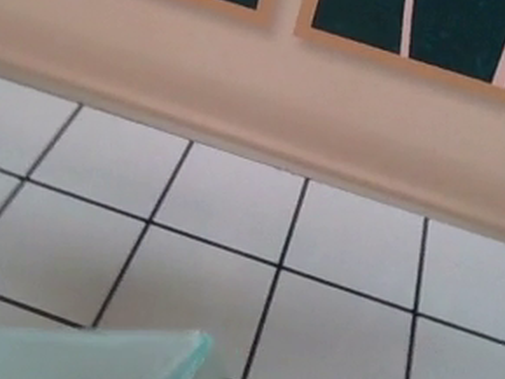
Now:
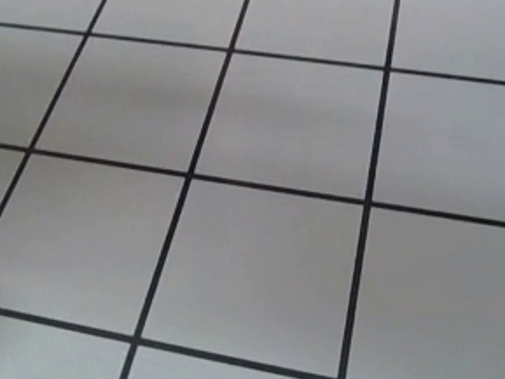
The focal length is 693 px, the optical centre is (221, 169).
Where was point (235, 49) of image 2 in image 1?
[283, 266]
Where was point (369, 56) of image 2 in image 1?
[400, 297]
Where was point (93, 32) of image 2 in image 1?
[154, 221]
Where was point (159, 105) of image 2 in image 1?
[215, 309]
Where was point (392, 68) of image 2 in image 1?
[419, 313]
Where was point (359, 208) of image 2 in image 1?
out of view
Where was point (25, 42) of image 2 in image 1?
[90, 218]
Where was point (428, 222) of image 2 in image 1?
out of view
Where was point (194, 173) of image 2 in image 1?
out of view
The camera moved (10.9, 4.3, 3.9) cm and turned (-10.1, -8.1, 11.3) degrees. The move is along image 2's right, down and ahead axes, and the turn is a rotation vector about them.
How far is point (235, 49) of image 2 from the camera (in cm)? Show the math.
In image 1: (283, 266)
Lens distortion: small
With the camera's turn undone = (283, 266) rotated by (10.1, 8.1, -11.3) degrees = (389, 121)
Parallax in x = 389 - 235 = 154 px
Pixels from centre = 389 - 221 = 168 px
Depth = (focal length * move right - pixels from centre * move ahead) / parallax = (693 * 10.9 - 168 * 3.9) / 154 = (7553.7 - 655.2) / 154 = 6898.5 / 154 = 44.8 cm
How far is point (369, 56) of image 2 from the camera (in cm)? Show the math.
In image 1: (400, 297)
Lens distortion: small
With the camera's turn undone = (400, 297) rotated by (10.1, 8.1, -11.3) degrees = (516, 129)
Parallax in x = 516 - 369 = 147 px
Pixels from centre = 516 - 221 = 295 px
Depth = (focal length * move right - pixels from centre * move ahead) / parallax = (693 * 10.9 - 295 * 3.9) / 147 = (7553.7 - 1150.5) / 147 = 6403.2 / 147 = 43.6 cm
